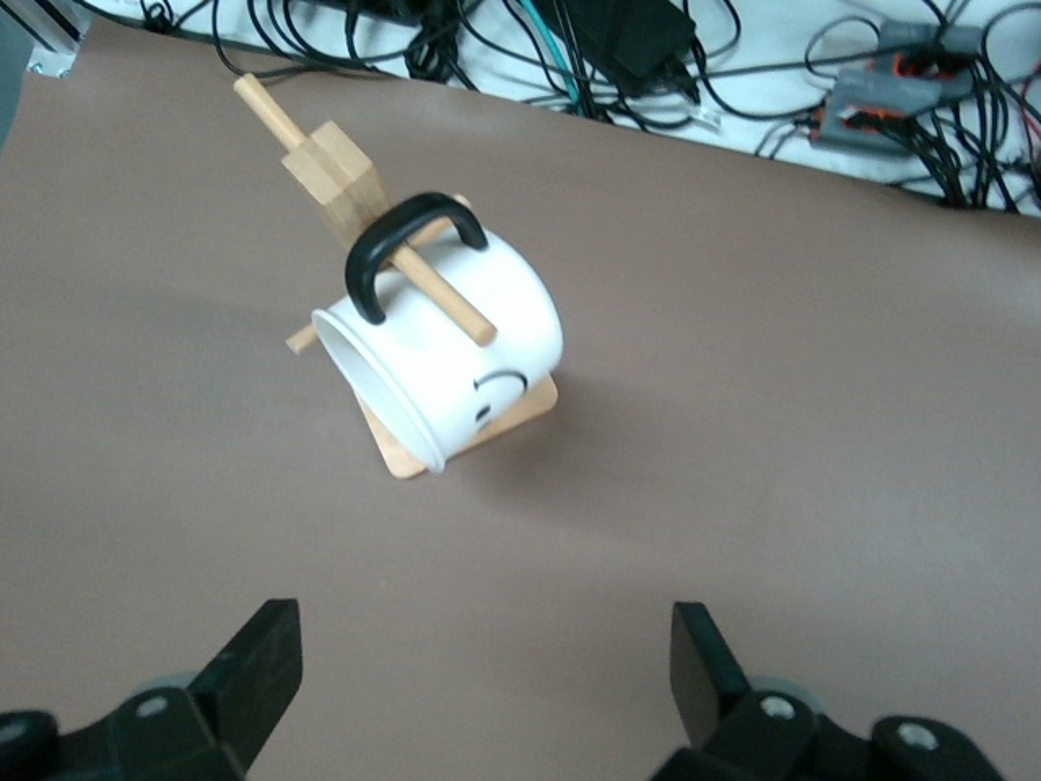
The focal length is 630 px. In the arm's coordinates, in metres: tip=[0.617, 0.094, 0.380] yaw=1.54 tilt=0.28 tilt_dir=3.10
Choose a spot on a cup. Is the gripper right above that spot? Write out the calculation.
Cup: pixel (435, 386)
Spot straight below the gripper: (515, 556)
Offset right in the image ≈ -0.026 m
Offset up in the image ≈ 0.085 m
Image right, in the arm's axes = (cos(yaw), sin(yaw)) = (cos(1.54), sin(1.54)) = (0.031, 1.000)
Image up, in the arm's axes = (-sin(yaw), cos(yaw)) = (-1.000, 0.031)
Move = offset right × image right + offset up × image up = -0.026 × (0.031, 1.000) + 0.085 × (-1.000, 0.031) = (-0.086, -0.023) m
New position = tip + move = (0.617, 0.094) + (-0.086, -0.023) = (0.531, 0.071) m
Length of the move = √((-0.086)² + (-0.023)²) = 0.089 m
Lined up (within 0.02 m)? 0.089 ≥ 0.02, so no
